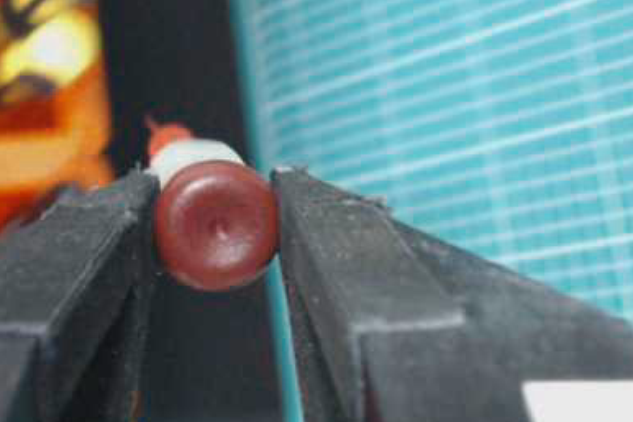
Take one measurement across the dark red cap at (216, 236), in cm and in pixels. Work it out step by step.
Physical size ~ 1.8 cm
Endpoints: (216, 161), (216, 289)
Apparent size = 289 - 161 = 128 px
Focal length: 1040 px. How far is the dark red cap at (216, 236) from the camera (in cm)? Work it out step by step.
Depth = focal length * physical size / apparent size = 1040 * 1.8 / 128 = 14.6 cm
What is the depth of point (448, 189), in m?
0.478
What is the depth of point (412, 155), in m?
0.492
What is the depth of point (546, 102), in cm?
44.7
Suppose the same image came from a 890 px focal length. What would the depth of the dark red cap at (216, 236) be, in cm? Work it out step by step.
Depth = focal length * physical size / apparent size = 890 * 1.8 / 128 = 12.5 cm
